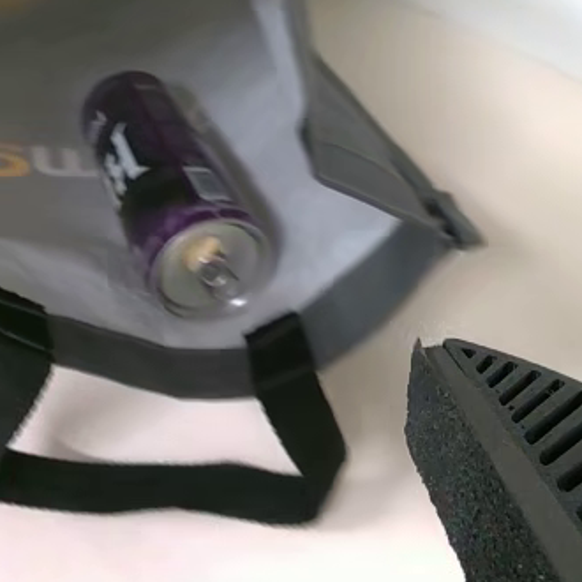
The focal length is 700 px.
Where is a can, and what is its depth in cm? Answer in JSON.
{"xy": [203, 251], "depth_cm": 29.1}
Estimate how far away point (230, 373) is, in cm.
30.4
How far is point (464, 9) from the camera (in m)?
0.43
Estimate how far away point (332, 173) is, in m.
0.22
